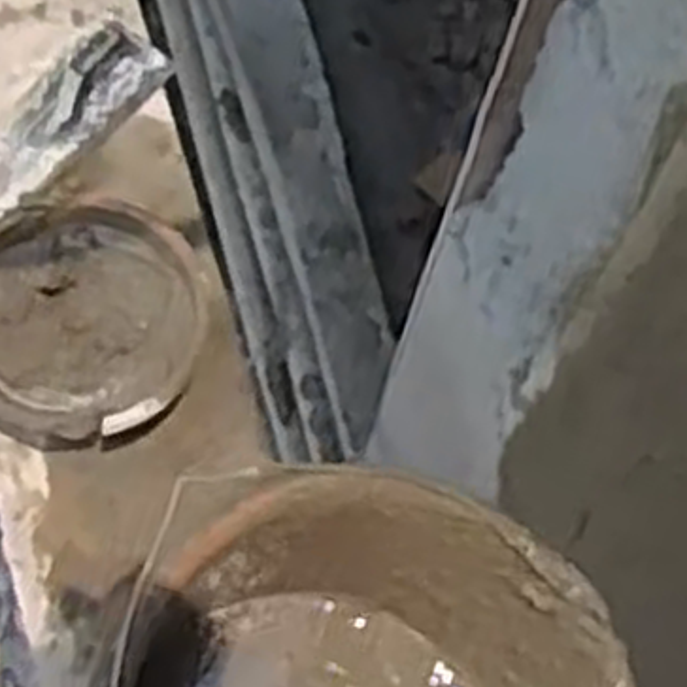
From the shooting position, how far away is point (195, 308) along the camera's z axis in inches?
58.30

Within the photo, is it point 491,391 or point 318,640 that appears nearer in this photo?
point 318,640

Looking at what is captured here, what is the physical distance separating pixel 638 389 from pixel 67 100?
33.11 inches

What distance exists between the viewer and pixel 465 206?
1.578 metres

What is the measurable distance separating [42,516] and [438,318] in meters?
0.522

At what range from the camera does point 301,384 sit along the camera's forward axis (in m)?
2.441

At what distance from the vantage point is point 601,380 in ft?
3.963

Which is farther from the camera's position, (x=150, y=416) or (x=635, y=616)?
(x=150, y=416)

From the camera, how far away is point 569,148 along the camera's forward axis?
1273mm

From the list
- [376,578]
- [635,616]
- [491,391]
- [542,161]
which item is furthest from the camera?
[491,391]

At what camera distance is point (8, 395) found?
1397 millimetres

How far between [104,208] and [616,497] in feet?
2.020

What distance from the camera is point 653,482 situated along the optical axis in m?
1.131

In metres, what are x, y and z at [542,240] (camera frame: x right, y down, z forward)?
(0.184, -0.094, 1.408)

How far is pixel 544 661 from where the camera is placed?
660 millimetres

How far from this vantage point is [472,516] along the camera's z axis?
62.6cm

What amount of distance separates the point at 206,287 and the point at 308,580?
0.836m

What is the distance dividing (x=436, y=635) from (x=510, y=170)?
834mm

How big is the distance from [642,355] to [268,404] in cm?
138.5

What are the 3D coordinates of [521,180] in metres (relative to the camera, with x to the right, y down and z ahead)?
(0.168, -0.153, 1.437)

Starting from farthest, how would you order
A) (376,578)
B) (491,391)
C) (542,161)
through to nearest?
(491,391), (542,161), (376,578)

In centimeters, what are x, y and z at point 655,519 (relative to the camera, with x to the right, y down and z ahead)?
(23.8, 13.5, 114.1)
